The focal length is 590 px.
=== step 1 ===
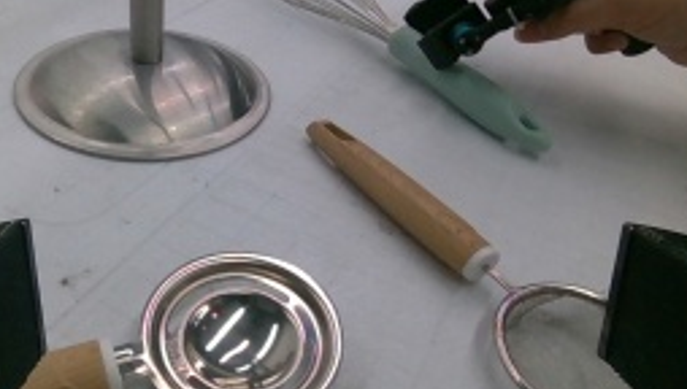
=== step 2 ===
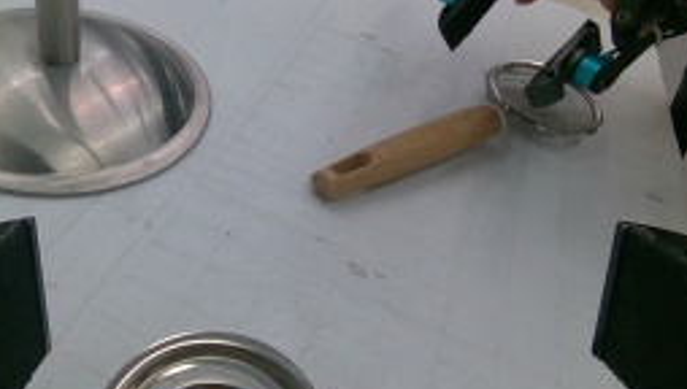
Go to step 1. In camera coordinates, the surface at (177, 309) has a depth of 8 inches.
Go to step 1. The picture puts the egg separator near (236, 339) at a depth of 8 inches.
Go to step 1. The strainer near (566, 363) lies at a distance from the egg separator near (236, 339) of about 5 inches.
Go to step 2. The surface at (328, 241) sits 10 inches from the camera.
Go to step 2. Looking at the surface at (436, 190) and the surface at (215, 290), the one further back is the surface at (436, 190).
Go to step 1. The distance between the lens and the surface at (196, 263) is 9 inches.
